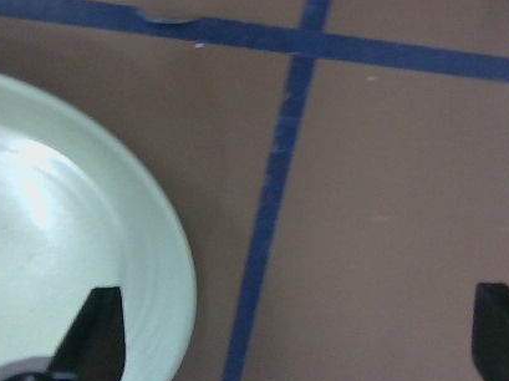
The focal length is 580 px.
1. The distance from the gripper fingertips to the plate seen at (16,208) is what?
Options: 27 centimetres | 13 centimetres
13 centimetres
